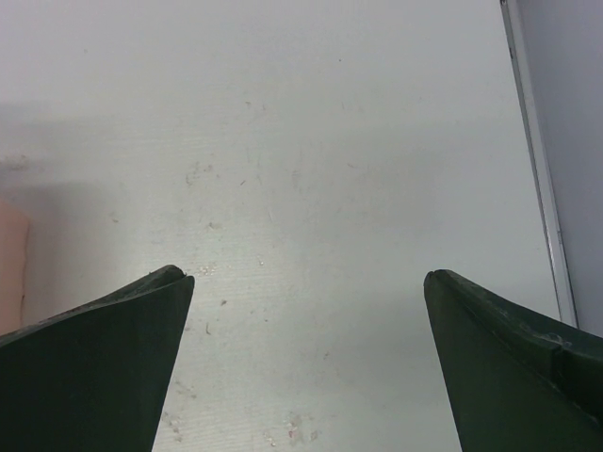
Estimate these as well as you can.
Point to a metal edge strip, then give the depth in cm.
(535,169), 40.3 cm
